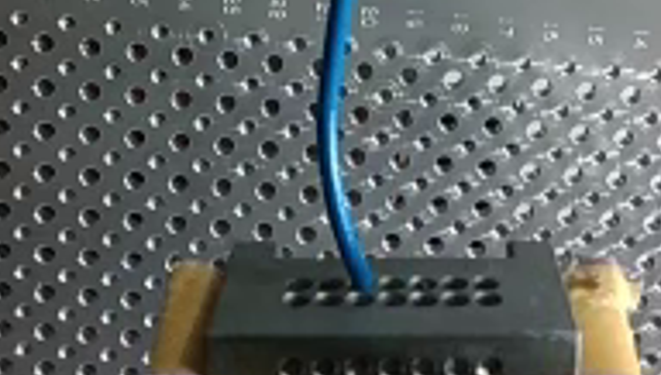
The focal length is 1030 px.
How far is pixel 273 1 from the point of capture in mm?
454

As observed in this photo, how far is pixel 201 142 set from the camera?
0.476 meters

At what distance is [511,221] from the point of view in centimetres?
48.4

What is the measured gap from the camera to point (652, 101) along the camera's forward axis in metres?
0.463

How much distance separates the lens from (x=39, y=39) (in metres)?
0.464

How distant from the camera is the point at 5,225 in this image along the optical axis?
0.491 meters

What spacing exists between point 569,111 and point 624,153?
0.033 metres

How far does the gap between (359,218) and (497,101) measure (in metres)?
0.085

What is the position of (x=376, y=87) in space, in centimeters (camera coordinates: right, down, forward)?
(2.1, -4.5, 46.5)

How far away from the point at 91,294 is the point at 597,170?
0.247 meters

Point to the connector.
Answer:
[387,331]

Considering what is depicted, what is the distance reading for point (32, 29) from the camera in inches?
18.15

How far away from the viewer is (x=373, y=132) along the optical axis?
18.59 inches

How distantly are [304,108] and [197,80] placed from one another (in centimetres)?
4.9

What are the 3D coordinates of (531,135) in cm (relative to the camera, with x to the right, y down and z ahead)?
(9.3, -2.4, 47.2)
